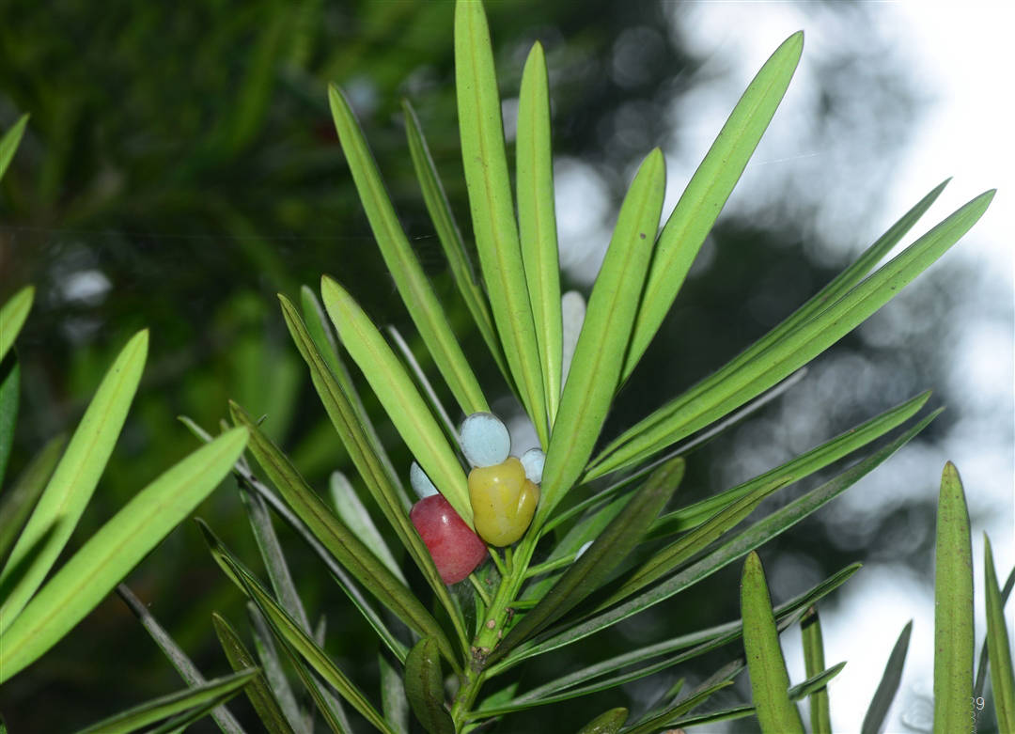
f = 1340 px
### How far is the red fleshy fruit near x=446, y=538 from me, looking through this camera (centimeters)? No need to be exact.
22 centimeters.

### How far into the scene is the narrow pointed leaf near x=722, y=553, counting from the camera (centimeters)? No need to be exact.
21 centimeters.

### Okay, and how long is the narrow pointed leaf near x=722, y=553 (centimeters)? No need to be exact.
8 centimeters.

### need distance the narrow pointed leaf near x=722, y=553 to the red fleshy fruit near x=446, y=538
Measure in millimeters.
44 millimeters.

